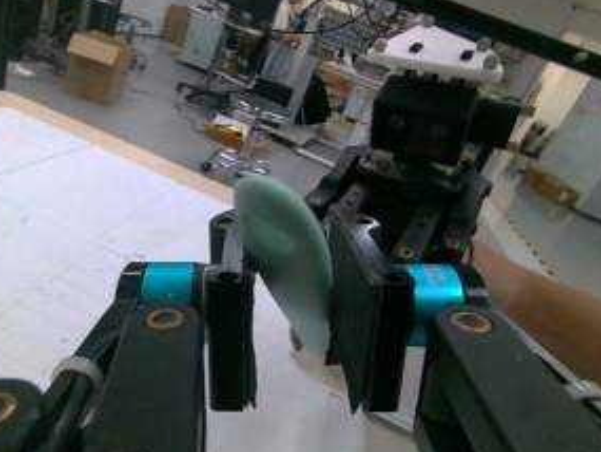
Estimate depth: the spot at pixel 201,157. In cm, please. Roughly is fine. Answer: 258 centimeters
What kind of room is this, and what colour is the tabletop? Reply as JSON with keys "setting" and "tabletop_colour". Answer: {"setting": "lab or workshop", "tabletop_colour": "white"}
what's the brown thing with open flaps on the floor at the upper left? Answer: A cardboard box.
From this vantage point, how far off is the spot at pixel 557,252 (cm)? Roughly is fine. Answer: 387 centimeters
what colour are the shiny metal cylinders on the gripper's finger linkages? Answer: They're a bright teal blue.
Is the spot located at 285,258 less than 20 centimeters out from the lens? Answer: yes
